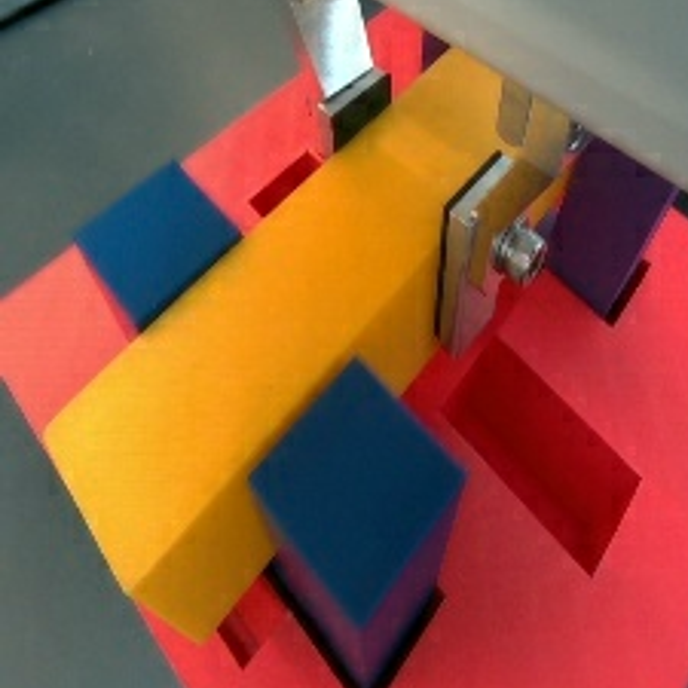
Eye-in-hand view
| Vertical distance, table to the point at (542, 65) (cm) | 16.0 |
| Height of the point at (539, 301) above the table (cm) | 5.3 |
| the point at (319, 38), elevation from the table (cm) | 12.6 |
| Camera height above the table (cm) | 19.9 |
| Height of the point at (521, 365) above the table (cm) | 5.1 |
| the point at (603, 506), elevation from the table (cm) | 2.8 |
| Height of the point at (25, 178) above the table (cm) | 0.0 |
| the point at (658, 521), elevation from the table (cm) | 5.4 |
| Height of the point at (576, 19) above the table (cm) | 16.6 |
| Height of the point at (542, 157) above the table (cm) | 12.8 |
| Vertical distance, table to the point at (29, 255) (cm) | 0.0 |
